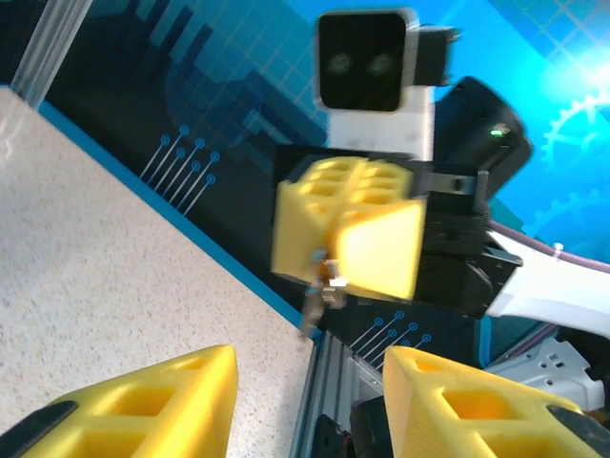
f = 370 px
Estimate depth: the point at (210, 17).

24.3 inches.

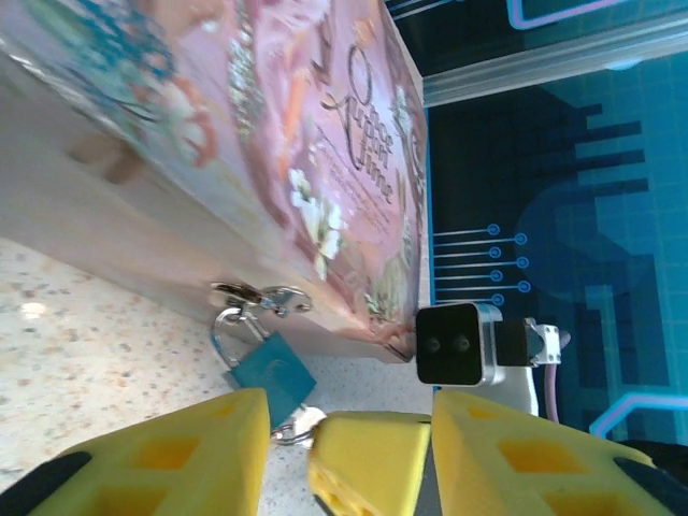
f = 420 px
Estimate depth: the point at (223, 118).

4.0 inches.

